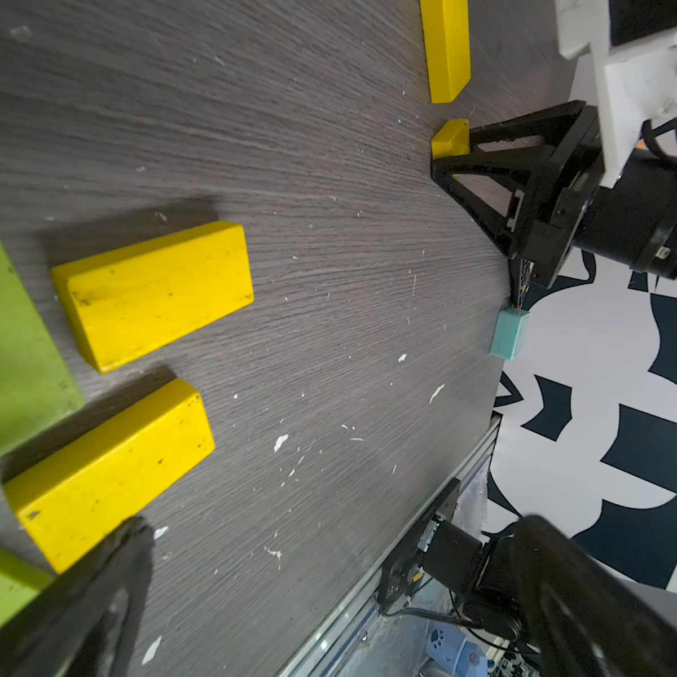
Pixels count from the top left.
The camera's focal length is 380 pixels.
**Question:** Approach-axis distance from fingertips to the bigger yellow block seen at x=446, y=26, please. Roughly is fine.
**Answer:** 20 cm

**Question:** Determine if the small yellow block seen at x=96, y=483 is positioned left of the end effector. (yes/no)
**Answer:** yes

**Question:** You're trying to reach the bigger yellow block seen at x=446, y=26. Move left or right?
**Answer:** right

